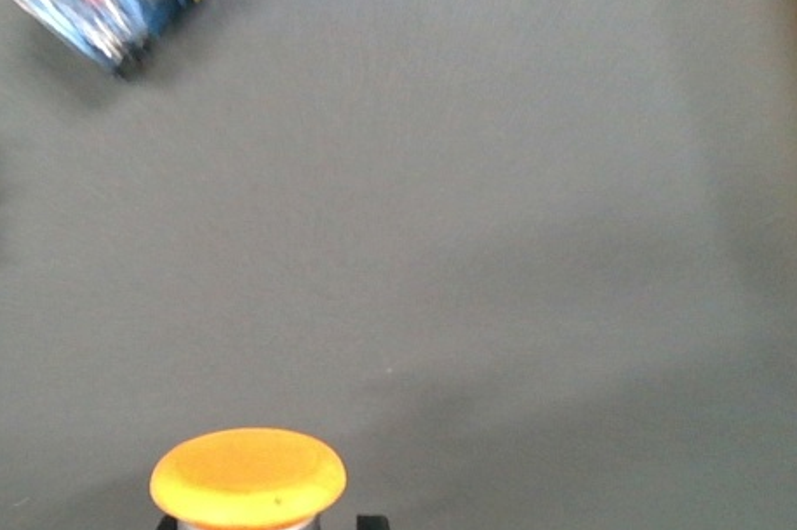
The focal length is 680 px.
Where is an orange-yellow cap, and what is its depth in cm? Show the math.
Location: (242, 480)
Opposite edges: (152, 482), (345, 482)
Size in the image = 345 − 152 = 193 px
True size ≈ 3.9 cm
Distance from the camera = focal length × true size / size in the image = 680 × 3.9 / 193 = 13.7 cm
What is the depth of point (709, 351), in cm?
24.5
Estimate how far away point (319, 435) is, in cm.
24.4
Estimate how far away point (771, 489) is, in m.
0.258
